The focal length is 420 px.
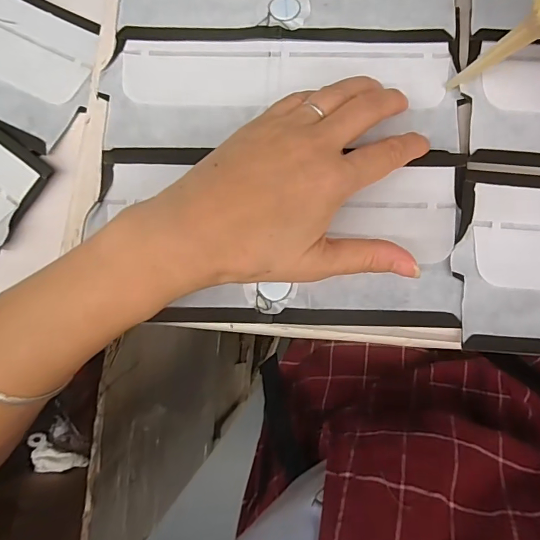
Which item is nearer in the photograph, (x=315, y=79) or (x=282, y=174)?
(x=282, y=174)

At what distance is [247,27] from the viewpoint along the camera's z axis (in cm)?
27.3

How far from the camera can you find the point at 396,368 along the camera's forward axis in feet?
1.474

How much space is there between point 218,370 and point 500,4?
0.592 meters

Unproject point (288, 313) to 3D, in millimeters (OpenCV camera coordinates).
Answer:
(13, 25, 267)

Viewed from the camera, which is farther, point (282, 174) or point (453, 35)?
point (453, 35)

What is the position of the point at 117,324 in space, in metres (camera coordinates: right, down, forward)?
(-0.072, 0.024, 0.222)

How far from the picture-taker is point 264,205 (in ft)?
0.693

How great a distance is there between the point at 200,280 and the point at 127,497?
0.296 meters

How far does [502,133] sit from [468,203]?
5.4cm

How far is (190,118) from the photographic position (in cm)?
28.3

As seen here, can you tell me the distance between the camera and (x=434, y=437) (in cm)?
28.4

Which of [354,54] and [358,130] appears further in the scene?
[354,54]

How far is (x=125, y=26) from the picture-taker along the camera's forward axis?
288 millimetres

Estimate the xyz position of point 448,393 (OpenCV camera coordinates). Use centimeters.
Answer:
(17.5, 11.7, 40.9)

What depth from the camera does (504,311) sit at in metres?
0.244

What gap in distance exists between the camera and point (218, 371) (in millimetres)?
684

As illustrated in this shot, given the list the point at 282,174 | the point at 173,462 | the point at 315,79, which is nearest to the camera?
the point at 282,174

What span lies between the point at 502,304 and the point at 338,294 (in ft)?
0.325

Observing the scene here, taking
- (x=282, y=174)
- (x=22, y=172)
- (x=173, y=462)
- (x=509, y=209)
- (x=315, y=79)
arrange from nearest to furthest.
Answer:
(x=282, y=174)
(x=509, y=209)
(x=315, y=79)
(x=22, y=172)
(x=173, y=462)

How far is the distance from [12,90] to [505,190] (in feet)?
1.188

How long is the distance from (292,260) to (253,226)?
1.06 inches

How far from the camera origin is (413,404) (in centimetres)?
40.5
